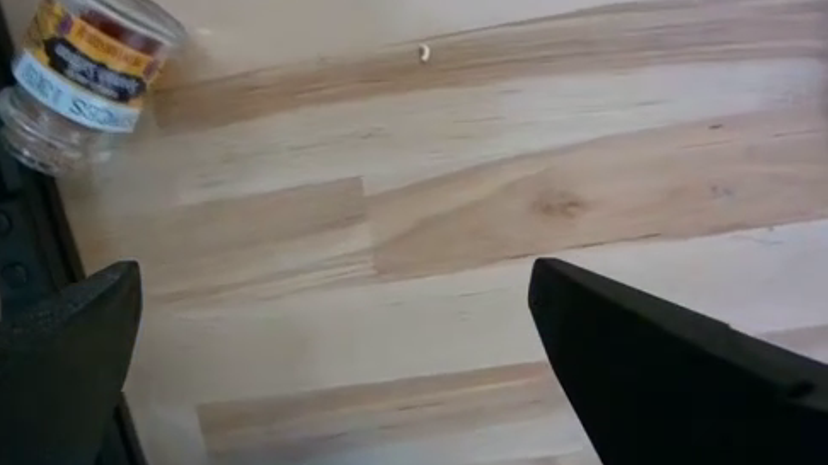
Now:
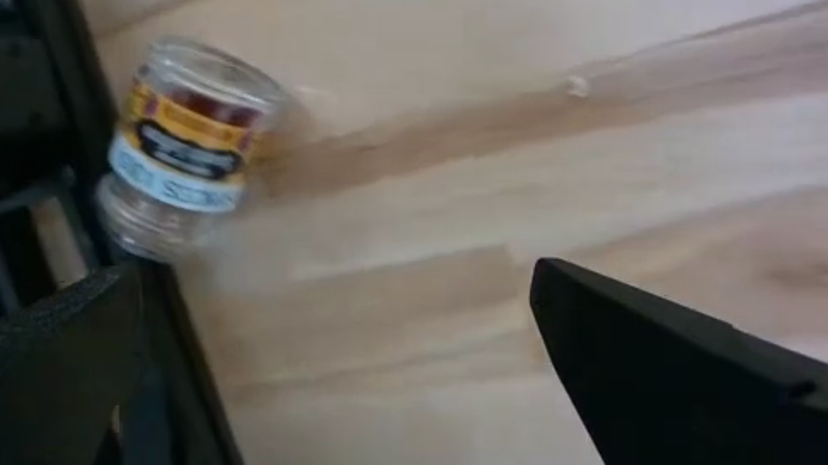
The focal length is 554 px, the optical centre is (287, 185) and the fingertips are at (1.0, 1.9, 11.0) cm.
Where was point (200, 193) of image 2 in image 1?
[104, 112]
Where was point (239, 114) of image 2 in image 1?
[149, 42]
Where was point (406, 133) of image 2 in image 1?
[288, 78]
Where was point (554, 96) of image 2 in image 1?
[406, 58]
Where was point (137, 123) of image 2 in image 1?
[47, 40]
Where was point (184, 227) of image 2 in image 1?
[84, 144]
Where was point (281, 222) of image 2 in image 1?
[171, 148]
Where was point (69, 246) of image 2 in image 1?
out of view
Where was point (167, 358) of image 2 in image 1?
[51, 269]
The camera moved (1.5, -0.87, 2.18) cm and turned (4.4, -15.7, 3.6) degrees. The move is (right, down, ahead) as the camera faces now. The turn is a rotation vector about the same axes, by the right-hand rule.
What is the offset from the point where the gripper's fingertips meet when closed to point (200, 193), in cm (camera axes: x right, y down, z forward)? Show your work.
Match in image 1: (104, 112)
Lens distortion: small
Without the rotation = (104, 112) rotated by (-4.4, 15.7, -3.6) degrees = (260, 164)
Disparity in x = 260 - 200 = 60 px
Pixels from centre = 260 - 287 = -27 px
Depth = (focal length × move right - pixels from centre × move ahead) / disparity = (554 × 1.5 - (-27) × 2.18) / 60 = (831 - (-58.86)) / 60 = 889.86 / 60 = 14.8 cm
Right of the camera = (x - centre x) × depth / focal length = (200 - 287) × 14.8 / 554 = -2.3 cm
Down from the camera = (y - centre y) × depth / focal length = (193 - 185) × 14.8 / 554 = 0.2 cm
Offset = (right, down, depth) - fingertips = (-2.3, 0.2, 14.8) - (1.0, 1.9, 11.0) = (-3.3, -1.7, 3.8) cm
Would closing now pinch that exact spot? no
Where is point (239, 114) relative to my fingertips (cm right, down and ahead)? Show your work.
Match in image 1: (149, 42)
Lens distortion: small
Without the rotation = (149, 42) rotated by (-4.4, 15.7, -3.6) degrees = (298, 94)
Disparity in x = 298 - 239 = 59 px
Pixels from centre = 298 - 287 = 11 px
Depth = (focal length × move right - pixels from centre × move ahead) / disparity = (554 × 1.5 - 11 × 2.18) / 59 = (831 - 23.98) / 59 = 807.02 / 59 = 13.7 cm
Right of the camera = (x - centre x) × depth / focal length = (239 - 287) × 13.7 / 554 = -1.2 cm
Down from the camera = (y - centre y) × depth / focal length = (114 - 185) × 13.7 / 554 = -1.8 cm
Offset = (right, down, depth) - fingertips = (-1.2, -1.8, 13.7) - (1.0, 1.9, 11.0) = (-2.2, -3.7, 2.7) cm
Would closing now pinch that exact spot? no
